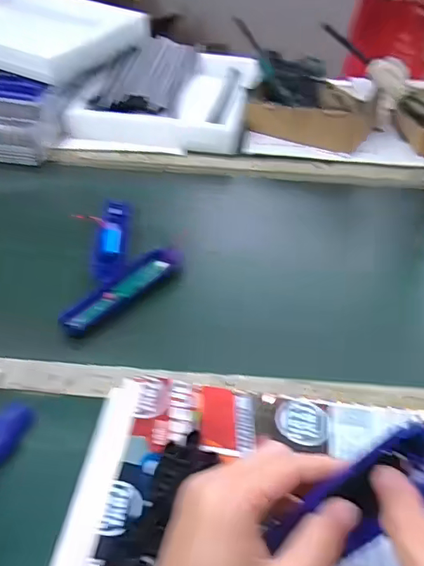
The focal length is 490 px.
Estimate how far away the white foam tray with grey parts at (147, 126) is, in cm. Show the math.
Endpoints: (68, 107), (244, 115)
Actual size ~ 34.1 cm
Apparent size = sqrt((244 - 68)**2 + (115 - 107)**2) = 176 px
Distance from the camera = focal length * actual size / apparent size = 490 * 34.1 / 176 = 94.9 cm
